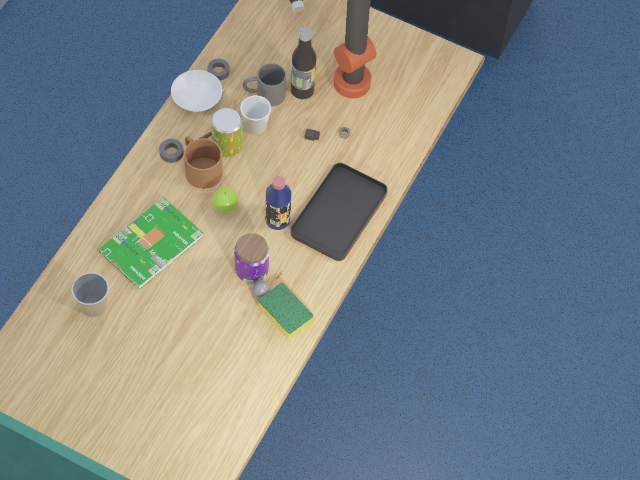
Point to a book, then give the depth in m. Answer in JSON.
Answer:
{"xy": [151, 243], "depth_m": 3.429}

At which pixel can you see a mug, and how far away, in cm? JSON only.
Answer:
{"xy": [269, 83], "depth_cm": 369.3}

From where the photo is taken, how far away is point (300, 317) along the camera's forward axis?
3323mm

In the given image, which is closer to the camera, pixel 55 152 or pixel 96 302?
pixel 96 302

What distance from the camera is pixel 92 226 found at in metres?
3.46

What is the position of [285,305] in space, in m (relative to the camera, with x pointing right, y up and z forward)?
(-0.079, -0.149, 3.337)

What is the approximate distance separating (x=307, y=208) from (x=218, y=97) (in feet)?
1.25

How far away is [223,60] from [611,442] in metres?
1.50

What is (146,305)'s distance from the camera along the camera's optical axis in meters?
3.36

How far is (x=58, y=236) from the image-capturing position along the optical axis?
4.31 metres

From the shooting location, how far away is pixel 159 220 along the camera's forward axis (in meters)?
3.46

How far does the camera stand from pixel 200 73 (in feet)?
12.07

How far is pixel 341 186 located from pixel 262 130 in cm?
24.7

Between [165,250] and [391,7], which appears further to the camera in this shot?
[391,7]

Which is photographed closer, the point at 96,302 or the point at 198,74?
the point at 96,302

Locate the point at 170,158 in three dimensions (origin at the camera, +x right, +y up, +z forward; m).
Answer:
(-0.362, 0.197, 3.548)

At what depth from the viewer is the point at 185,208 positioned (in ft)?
11.48

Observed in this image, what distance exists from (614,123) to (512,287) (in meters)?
0.70

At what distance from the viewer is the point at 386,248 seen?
433.4 cm
